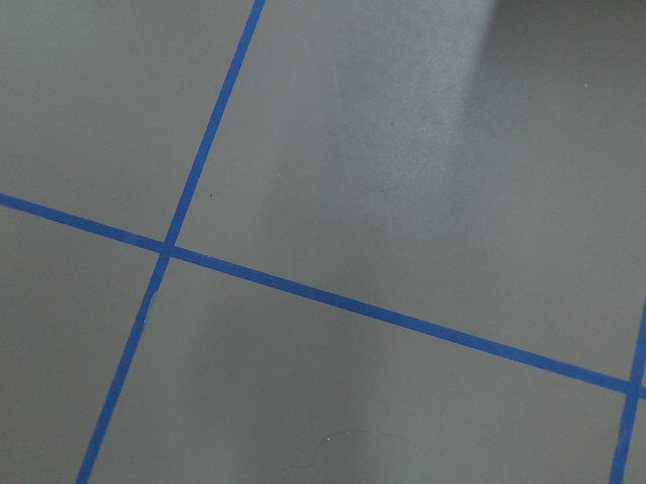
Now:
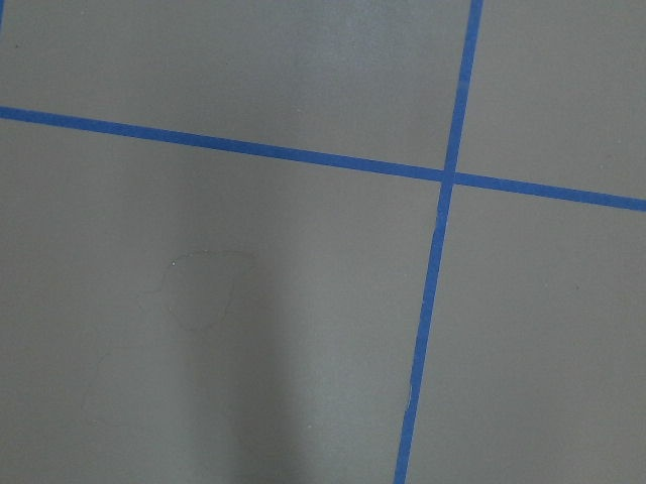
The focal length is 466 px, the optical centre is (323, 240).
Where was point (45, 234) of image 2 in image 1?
[201, 383]
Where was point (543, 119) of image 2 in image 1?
out of view
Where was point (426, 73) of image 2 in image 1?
[612, 277]
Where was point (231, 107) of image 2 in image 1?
[410, 282]
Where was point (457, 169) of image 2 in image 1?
[642, 382]
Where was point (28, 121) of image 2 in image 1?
[208, 267]
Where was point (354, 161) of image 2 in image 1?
[532, 357]
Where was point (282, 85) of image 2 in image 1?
[464, 268]
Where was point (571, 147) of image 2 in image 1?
out of view
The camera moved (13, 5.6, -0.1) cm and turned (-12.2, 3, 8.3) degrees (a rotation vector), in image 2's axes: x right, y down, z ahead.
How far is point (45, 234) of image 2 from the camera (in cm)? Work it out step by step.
In image 1: (201, 383)
Lens distortion: small
Corrected for the turn = (201, 383) rotated by (12.2, -3, -8.3) degrees = (195, 298)
Shift in x = 195 − 45 = 150 px
Pixels from centre = 195 − 323 = -128 px
Depth = (focal length × move right − pixels from centre × move ahead) / shift = (466 × 13 − (-128) × (-0.1)) / 150 = (6058 − 12.8) / 150 = 6045.2 / 150 = 40.3 cm
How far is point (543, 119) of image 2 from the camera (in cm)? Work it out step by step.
In image 1: out of view, so can't triangulate
Depth ≈ 39.8 cm
